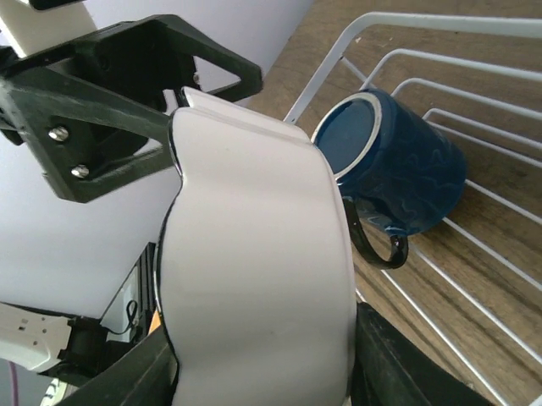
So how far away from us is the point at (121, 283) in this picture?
85.2cm.
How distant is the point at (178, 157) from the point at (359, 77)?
38.9cm.
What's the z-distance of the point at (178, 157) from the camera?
7.6cm.
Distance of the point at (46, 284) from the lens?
78.2cm.
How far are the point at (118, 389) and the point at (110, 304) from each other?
92.0cm.
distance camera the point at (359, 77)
41.0cm.
